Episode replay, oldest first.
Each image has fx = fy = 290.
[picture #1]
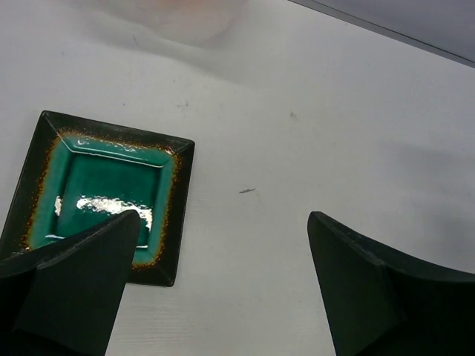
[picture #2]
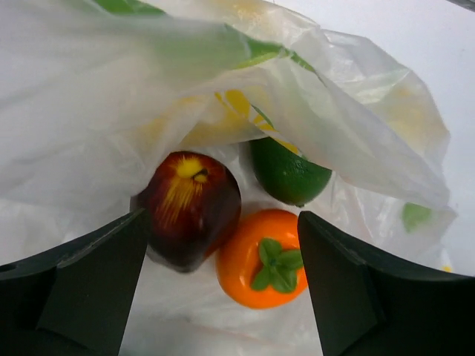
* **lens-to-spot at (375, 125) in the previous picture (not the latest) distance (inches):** 22.8
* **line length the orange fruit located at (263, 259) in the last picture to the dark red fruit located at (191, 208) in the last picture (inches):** 3.2
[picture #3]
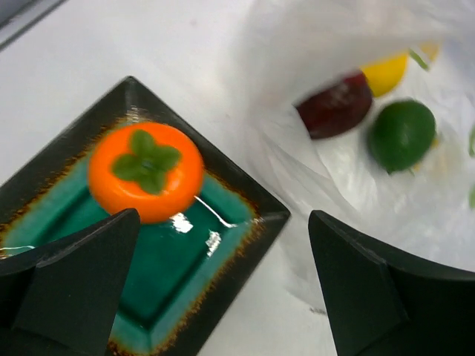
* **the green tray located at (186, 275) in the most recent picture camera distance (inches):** 10.4
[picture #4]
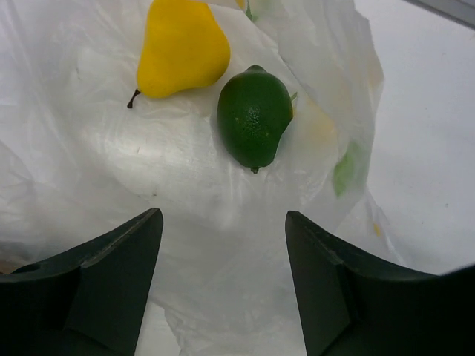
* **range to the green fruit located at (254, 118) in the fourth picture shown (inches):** 9.0
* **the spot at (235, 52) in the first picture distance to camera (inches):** 20.5
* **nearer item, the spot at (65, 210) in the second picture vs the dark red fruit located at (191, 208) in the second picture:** dark red fruit located at (191, 208) in the second picture
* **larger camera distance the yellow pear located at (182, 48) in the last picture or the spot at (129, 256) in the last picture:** yellow pear located at (182, 48) in the last picture
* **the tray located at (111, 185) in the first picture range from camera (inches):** 15.5
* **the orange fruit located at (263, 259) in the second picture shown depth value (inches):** 8.6
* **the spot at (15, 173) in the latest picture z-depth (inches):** 10.0
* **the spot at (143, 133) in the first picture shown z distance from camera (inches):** 16.4
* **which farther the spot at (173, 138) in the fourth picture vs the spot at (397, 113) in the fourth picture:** spot at (397, 113) in the fourth picture
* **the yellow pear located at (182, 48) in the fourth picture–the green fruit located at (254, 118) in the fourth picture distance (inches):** 3.0
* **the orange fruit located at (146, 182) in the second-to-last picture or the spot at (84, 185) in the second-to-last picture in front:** orange fruit located at (146, 182) in the second-to-last picture
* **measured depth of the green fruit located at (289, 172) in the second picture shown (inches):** 8.4
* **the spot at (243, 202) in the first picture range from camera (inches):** 17.9
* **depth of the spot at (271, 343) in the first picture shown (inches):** 16.4
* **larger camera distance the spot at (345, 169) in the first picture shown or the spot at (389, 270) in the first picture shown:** spot at (345, 169) in the first picture shown
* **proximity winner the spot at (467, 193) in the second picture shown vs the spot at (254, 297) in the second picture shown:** spot at (254, 297) in the second picture shown
